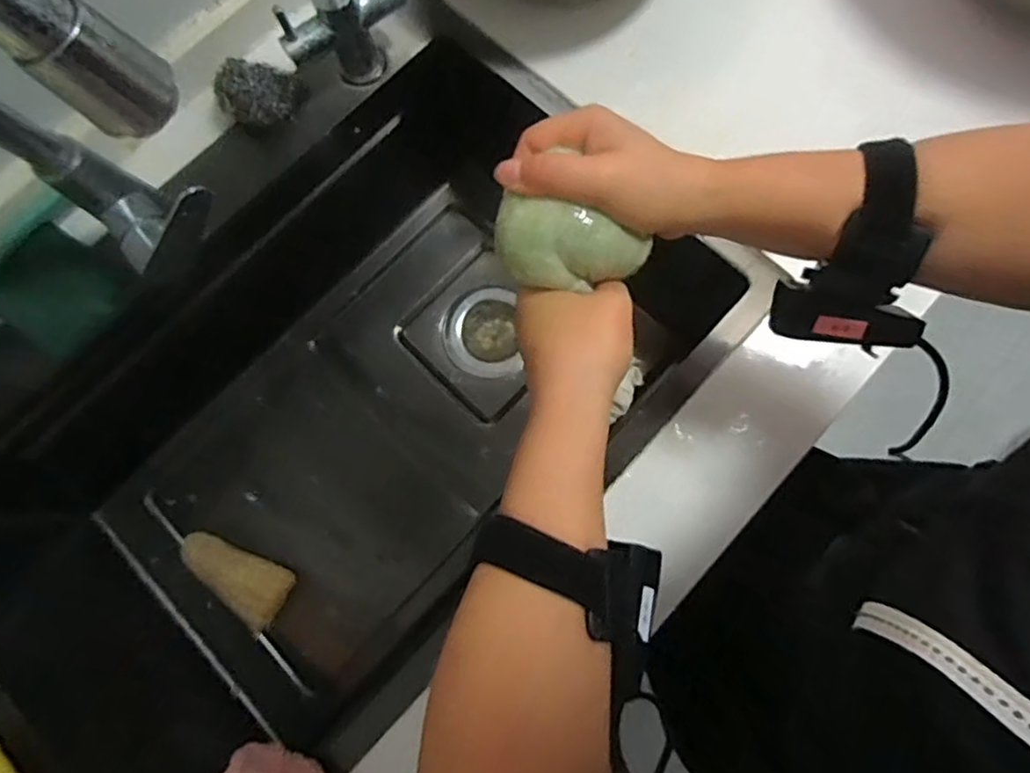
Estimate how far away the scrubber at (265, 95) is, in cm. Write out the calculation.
Endpoints: (213, 94), (307, 94)
Real span ≈ 8.0 cm
Span in the image = 307 - 213 = 94 px
Focal length ≈ 640 px
Depth = focal length · real span / span in the image = 640 · 8.0 / 94 = 54.5 cm
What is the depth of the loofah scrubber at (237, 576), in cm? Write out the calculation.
Endpoints: (180, 542), (284, 608)
Real span ≈ 12.3 cm
Span in the image = √((284 - 180)² + (608 - 542)²) = 123 px
Depth = focal length · real span / span in the image = 640 · 12.3 / 123 = 64.0 cm
